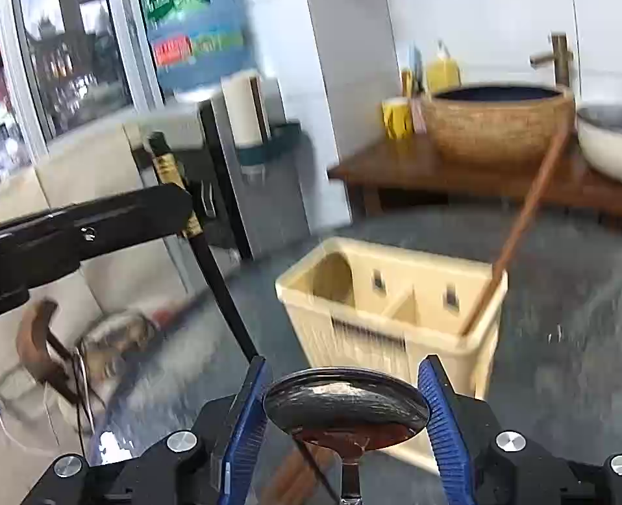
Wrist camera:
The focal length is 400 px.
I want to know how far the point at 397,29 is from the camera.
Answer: 45.2 inches
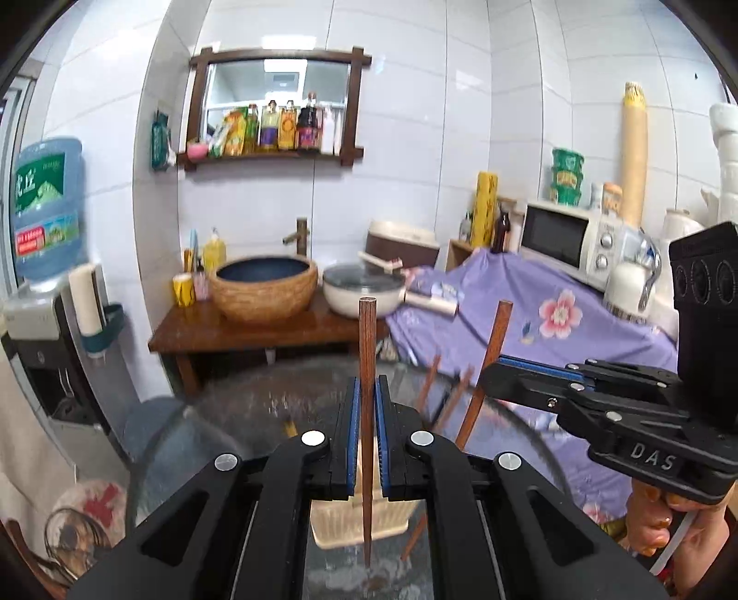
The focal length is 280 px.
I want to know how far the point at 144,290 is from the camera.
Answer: 27.1 inches
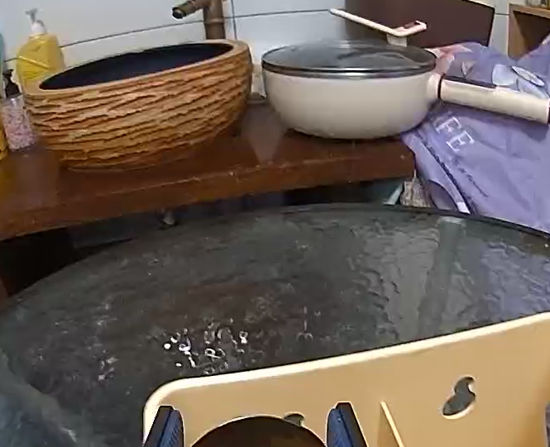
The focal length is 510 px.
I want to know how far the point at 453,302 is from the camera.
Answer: 16.5 inches
